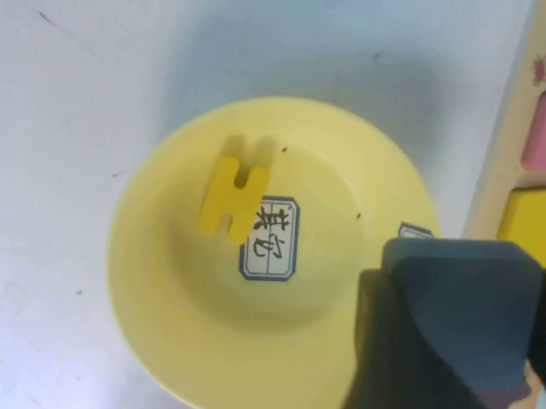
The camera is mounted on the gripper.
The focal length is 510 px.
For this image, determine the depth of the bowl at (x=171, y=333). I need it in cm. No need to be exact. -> 21 cm
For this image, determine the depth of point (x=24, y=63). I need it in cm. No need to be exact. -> 22 cm
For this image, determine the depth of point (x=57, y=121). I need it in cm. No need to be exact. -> 22 cm
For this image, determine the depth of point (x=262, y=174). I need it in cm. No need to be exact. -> 22 cm
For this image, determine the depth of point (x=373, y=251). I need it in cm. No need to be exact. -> 23 cm
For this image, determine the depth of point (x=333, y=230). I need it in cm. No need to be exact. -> 23 cm
